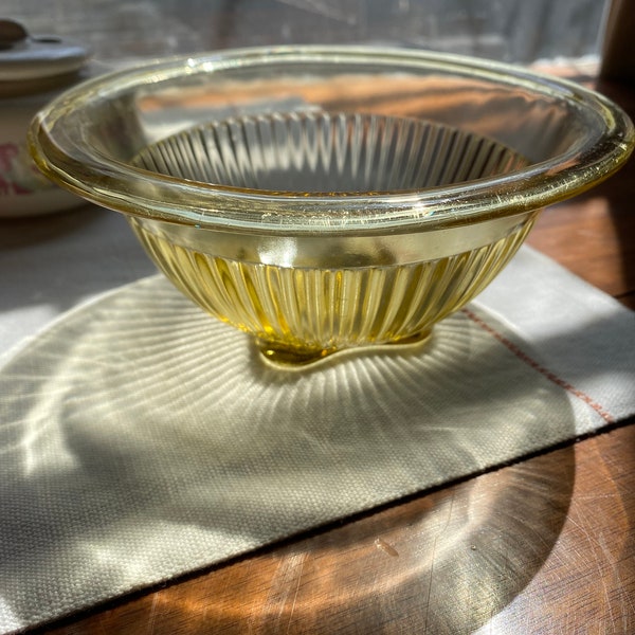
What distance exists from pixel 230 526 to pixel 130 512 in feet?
0.15

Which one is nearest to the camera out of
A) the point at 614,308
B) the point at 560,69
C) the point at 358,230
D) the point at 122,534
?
the point at 358,230

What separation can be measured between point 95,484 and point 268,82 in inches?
12.8

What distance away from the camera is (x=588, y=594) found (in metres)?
0.26

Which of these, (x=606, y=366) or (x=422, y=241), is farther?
(x=606, y=366)

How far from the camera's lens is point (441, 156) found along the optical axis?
1.47 ft

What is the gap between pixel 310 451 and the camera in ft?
1.06

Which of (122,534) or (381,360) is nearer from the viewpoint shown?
(122,534)

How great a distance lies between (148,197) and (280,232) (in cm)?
6

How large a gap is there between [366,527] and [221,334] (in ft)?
0.54

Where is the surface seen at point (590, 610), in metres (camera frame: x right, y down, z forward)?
(0.11, 0.11, 0.25)

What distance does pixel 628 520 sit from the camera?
292mm

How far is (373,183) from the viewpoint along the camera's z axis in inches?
18.8

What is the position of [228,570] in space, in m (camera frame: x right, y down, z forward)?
(-0.04, 0.10, 0.27)

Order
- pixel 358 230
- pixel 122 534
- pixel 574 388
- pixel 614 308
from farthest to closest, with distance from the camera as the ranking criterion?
pixel 614 308, pixel 574 388, pixel 122 534, pixel 358 230

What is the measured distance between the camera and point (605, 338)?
41cm

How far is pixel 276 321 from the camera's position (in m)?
0.33

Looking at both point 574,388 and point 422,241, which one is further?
point 574,388

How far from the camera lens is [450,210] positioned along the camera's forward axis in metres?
0.25

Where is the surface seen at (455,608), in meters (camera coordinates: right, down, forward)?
(0.05, 0.11, 0.25)

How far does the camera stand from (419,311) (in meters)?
0.33

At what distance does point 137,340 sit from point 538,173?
0.26 metres

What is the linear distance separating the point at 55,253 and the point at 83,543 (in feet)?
0.96
